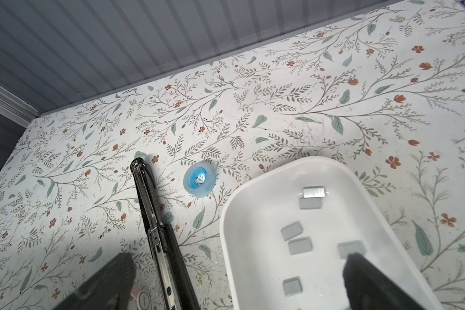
Does the white tray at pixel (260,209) lie closer than 40 cm to the tips of the claw?
yes
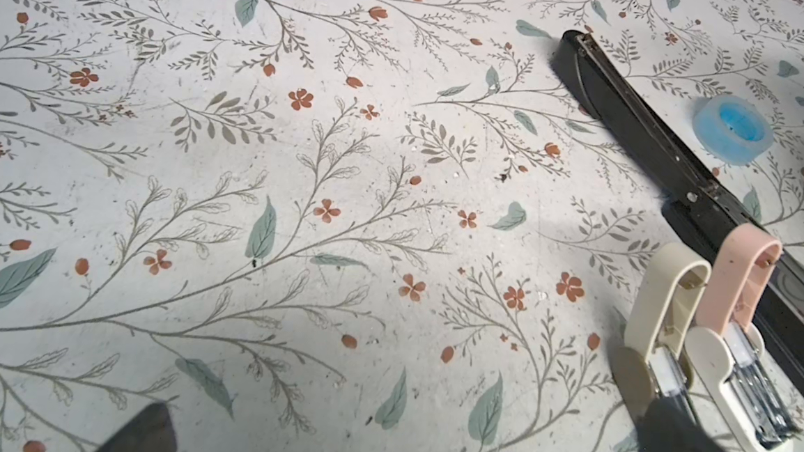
Does the blue tape roll lie closer than 70 cm to the tips of the claw?
yes
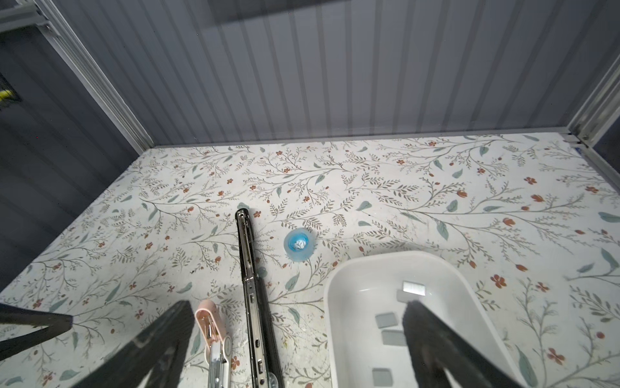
Does the pink stapler lie closer than 47 cm to the tips of the claw?
yes
